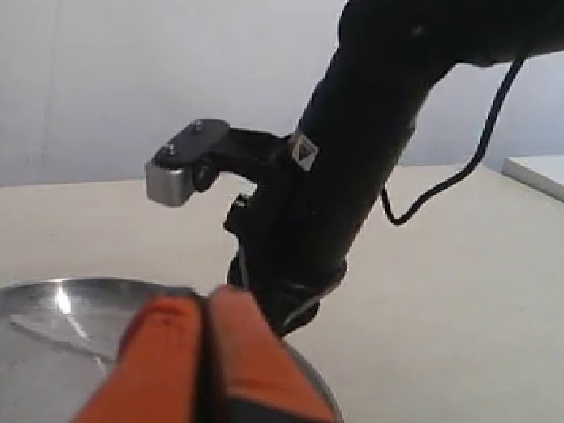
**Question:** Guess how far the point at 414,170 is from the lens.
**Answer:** That's 100.2 centimeters.

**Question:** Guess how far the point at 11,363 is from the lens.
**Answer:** That's 45.7 centimeters.

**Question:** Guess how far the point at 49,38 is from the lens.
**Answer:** That's 76.7 centimeters.

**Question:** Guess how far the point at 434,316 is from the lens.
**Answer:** That's 63.7 centimeters.

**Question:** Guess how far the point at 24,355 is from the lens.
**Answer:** That's 46.6 centimeters.

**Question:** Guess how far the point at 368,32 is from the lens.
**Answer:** That's 37.3 centimeters.

